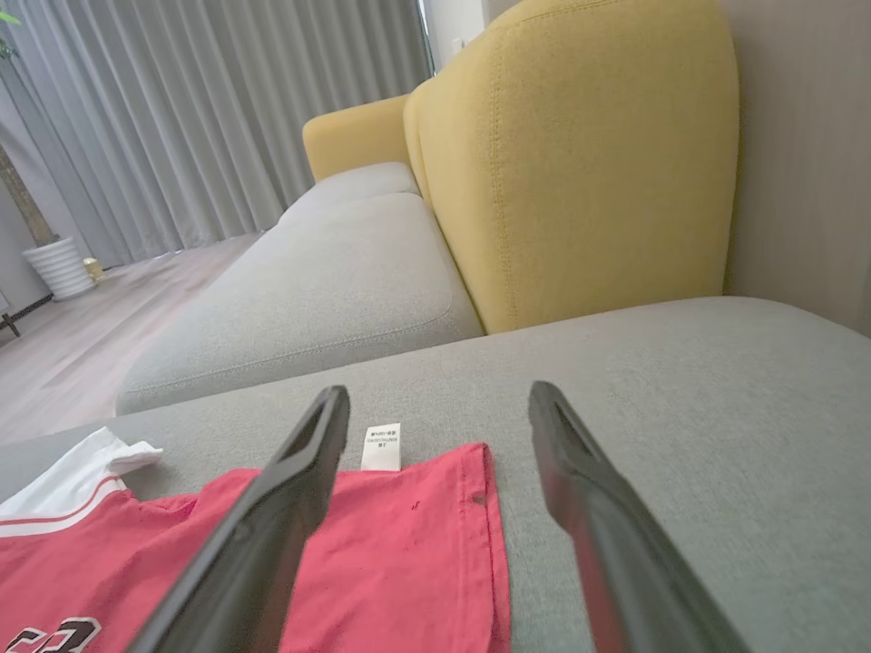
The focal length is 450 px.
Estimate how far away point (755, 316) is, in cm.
41.2
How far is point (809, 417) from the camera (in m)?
0.277
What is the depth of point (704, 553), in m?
0.216
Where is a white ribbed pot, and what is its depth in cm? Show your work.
Pixel: (59, 268)
Edges: (42, 278), (81, 257)
Size in pixels = sqrt((81 - 42)**2 + (278 - 257)**2) = 44 px
Real size ~ 28.2 cm
Depth = focal length * real size / size in pixels = 450 * 28.2 / 44 = 288.4 cm
